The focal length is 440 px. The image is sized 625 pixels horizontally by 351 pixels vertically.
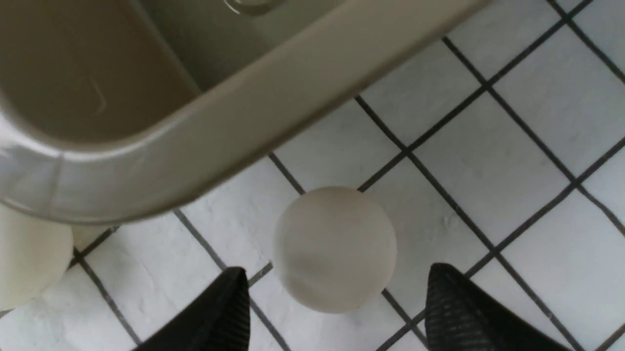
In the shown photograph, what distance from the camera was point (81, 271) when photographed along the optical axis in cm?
16.3

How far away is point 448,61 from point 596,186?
0.231 feet

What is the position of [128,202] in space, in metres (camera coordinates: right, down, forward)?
(-0.033, 0.003, 0.076)

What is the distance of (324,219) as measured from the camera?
0.162m

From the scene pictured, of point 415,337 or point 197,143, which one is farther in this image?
point 415,337

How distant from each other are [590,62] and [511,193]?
58 millimetres

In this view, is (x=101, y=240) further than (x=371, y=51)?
Yes

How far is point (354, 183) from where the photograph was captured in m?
0.163

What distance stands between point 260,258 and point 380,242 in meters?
0.044

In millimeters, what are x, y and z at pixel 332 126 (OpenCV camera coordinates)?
(4, -22, 166)

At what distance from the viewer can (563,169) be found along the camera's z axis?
162 mm

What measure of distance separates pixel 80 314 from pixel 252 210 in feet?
0.236

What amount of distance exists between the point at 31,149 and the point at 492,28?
0.511 feet

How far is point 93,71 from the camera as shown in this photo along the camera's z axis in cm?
10.8

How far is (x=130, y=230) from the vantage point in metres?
0.163

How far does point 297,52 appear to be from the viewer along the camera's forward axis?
78 mm

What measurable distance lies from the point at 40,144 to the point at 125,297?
101 millimetres

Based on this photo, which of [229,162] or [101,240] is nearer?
[229,162]

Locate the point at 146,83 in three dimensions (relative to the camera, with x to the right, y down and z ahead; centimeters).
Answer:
(-5.2, -3.0, 13.1)

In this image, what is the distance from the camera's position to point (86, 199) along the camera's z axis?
7.6 cm

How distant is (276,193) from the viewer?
164 millimetres
